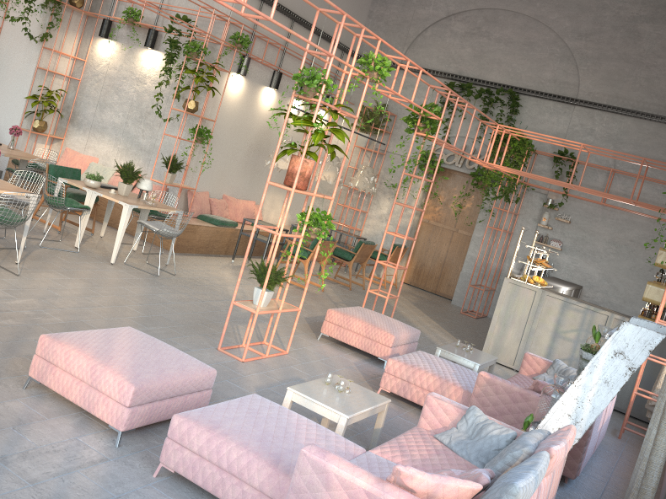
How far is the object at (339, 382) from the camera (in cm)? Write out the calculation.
Opposite edges: (324, 381), (351, 388)
Physical size: about 21.1 cm
Size in pixels = sqrt((351 - 324)^2 + (388 - 381)^2) = 28 px
Focal length: about 750 px
Distance from the camera = focal length * physical size / size in pixels = 750 * 21.1 / 28 = 565.2 cm
